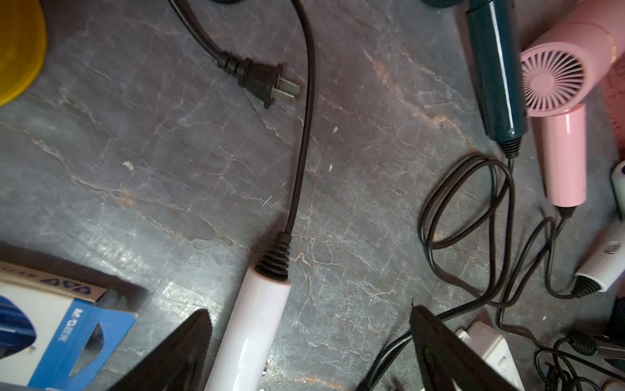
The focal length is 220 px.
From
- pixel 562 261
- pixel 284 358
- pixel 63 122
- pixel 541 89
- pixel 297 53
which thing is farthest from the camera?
pixel 562 261

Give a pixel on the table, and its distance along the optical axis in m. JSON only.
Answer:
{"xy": [169, 152], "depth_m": 0.141}

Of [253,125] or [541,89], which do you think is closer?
[253,125]

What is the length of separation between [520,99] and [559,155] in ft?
0.360

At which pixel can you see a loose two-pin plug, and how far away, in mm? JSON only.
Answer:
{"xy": [267, 81], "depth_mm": 145}

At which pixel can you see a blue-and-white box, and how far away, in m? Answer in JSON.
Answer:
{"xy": [50, 331], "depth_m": 0.115}

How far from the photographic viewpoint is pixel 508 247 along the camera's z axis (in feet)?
0.883

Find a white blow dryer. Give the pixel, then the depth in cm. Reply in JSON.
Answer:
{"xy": [256, 321], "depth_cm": 13.6}

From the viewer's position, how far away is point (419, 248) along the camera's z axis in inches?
8.86

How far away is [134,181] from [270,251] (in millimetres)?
94

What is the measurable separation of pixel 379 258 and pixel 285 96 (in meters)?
0.157

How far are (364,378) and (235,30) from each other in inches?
11.85

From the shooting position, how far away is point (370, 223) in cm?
20.1

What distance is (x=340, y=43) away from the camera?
17.4 centimetres

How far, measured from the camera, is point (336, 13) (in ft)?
0.560

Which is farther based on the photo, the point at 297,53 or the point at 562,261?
the point at 562,261

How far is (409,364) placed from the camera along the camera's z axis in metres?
0.238

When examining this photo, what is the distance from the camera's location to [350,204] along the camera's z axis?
0.630 ft

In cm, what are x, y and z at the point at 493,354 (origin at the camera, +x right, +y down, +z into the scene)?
(20.2, 16.6, 24.1)

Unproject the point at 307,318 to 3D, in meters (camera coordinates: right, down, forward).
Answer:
(-0.003, 0.099, 0.188)

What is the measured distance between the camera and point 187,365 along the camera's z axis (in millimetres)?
80
